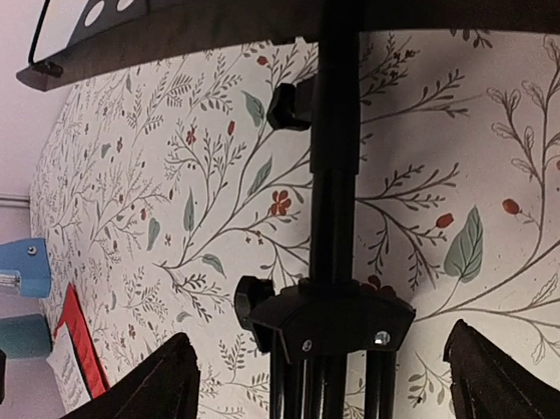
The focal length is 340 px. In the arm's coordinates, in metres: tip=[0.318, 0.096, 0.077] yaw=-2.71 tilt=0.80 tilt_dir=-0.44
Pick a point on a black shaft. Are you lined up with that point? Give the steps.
Black shaft: pixel (381, 363)
Spot straight below the gripper: (375, 321)
Error right in the picture: about 0.000 m
Error up in the picture: about -0.022 m
Picture right, in the arm's axes = (cos(yaw), sin(yaw)) = (cos(-2.71), sin(-2.71)) = (-0.908, -0.418)
Picture up, in the arm's axes = (-sin(yaw), cos(yaw)) = (0.418, -0.908)
Move = error right * picture right + error up * picture up = 0.000 * (-0.908, -0.418) + (-0.022) * (0.418, -0.908) = (-0.009, 0.020) m
New position = tip + move = (0.318, 0.096) + (-0.009, 0.020) = (0.309, 0.116) m
Length of the move = sqrt((-0.009)^2 + 0.020^2) = 0.022 m
Lined up (within 0.02 m)? 0.022 >= 0.02, so no
